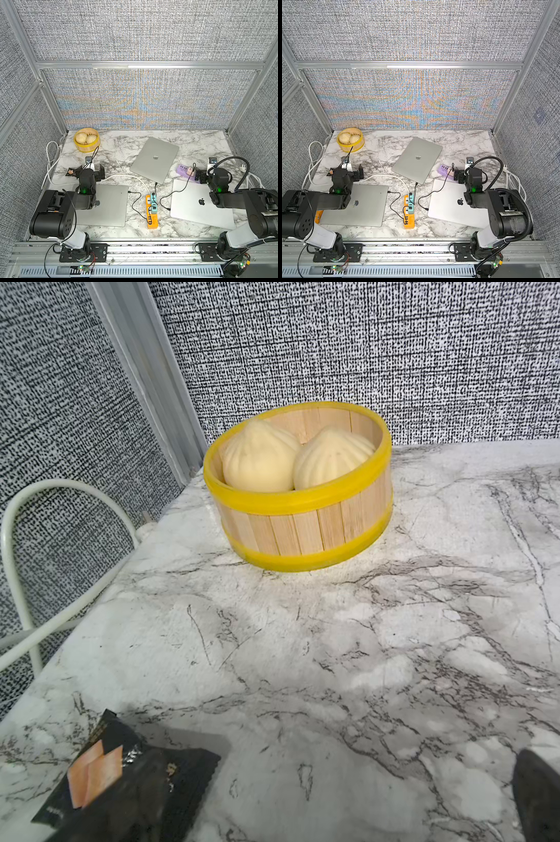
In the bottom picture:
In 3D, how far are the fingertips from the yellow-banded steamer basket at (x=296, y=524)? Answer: 17.6 centimetres
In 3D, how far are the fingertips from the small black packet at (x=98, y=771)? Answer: 14.3 centimetres
